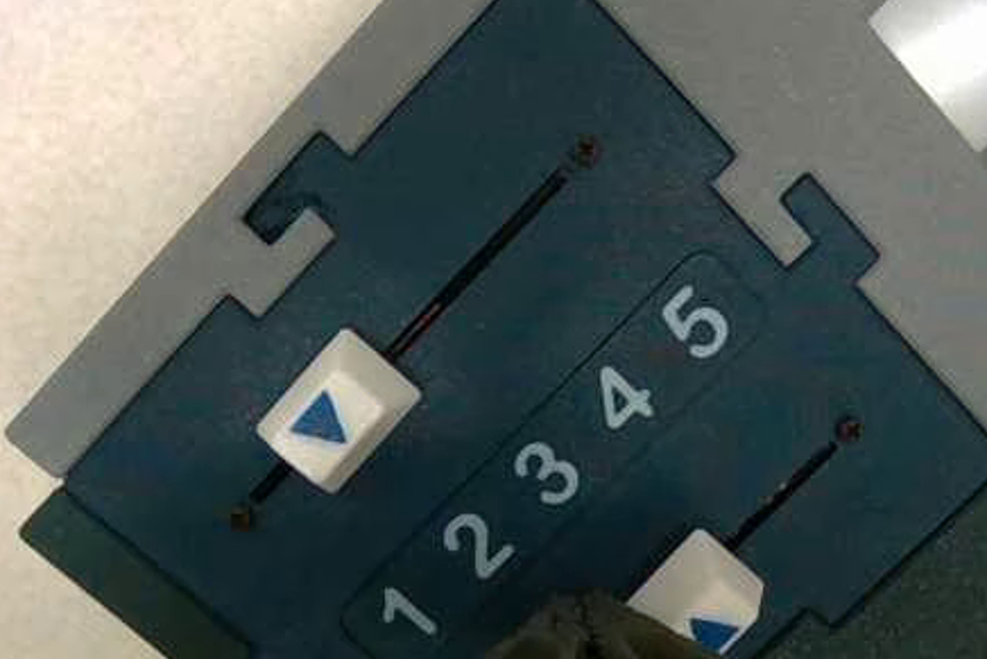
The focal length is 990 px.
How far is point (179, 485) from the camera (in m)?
0.14
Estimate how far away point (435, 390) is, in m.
0.14
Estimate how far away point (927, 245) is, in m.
0.14
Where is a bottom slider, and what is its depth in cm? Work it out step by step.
Position in the image: (700, 598)
Edges: (661, 562), (744, 635)
Size in the image = sqrt((744 - 661)^2 + (635 - 562)^2) = 111 px
Physical size ≈ 1.6 cm
Distance = focal length * physical size / size in the image = 990 * 1.6 / 111 = 14.3 cm
